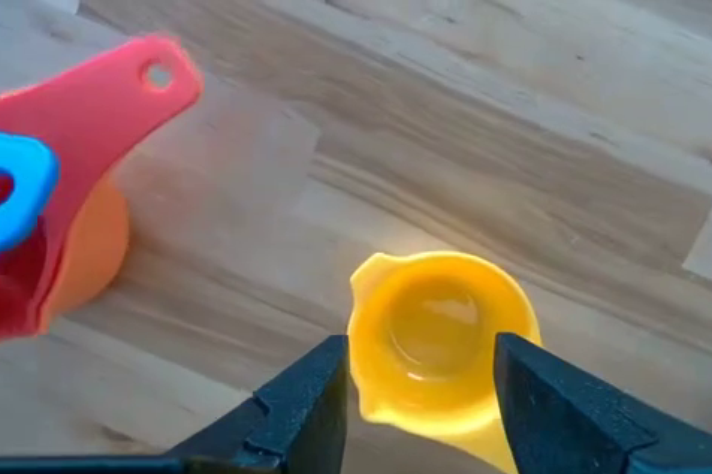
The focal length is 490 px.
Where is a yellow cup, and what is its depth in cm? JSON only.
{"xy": [437, 299], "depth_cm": 21.6}
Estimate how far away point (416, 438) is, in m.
0.231
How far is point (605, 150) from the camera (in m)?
0.208
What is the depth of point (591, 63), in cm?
20.4
